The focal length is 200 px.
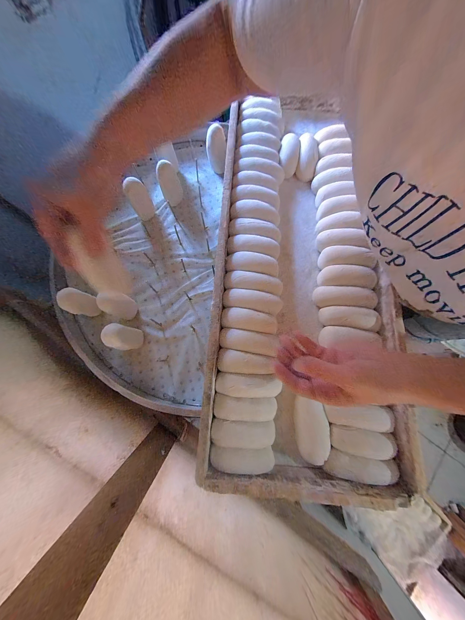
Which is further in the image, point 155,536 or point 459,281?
point 155,536

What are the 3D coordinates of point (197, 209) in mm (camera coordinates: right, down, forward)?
(-90, -258, 505)

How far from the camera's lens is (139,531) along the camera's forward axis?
260 millimetres

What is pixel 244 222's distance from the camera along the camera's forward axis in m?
0.36

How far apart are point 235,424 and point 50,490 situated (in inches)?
9.51

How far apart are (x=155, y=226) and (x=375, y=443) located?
1.982 feet

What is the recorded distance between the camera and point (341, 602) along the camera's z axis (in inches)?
13.11

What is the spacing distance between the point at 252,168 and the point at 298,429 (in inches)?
19.46

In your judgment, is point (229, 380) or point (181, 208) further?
point (181, 208)

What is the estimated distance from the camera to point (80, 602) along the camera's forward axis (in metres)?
0.17

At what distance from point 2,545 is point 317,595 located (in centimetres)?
44.9

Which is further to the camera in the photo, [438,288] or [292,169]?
[292,169]

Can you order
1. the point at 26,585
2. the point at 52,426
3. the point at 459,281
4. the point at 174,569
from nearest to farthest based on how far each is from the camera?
the point at 26,585 → the point at 459,281 → the point at 174,569 → the point at 52,426

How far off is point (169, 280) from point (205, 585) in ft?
1.58

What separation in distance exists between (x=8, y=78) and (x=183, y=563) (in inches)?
44.80

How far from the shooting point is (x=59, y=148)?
703mm

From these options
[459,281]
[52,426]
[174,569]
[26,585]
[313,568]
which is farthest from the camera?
[313,568]

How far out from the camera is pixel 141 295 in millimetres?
452

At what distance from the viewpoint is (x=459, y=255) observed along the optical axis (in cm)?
20.1

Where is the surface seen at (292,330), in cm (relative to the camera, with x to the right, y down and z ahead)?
(10.9, 3.7, 35.7)

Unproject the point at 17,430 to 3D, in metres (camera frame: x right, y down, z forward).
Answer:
(-0.318, 0.178, 0.290)

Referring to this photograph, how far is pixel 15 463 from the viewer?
0.821 feet

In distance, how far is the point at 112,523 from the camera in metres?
0.22
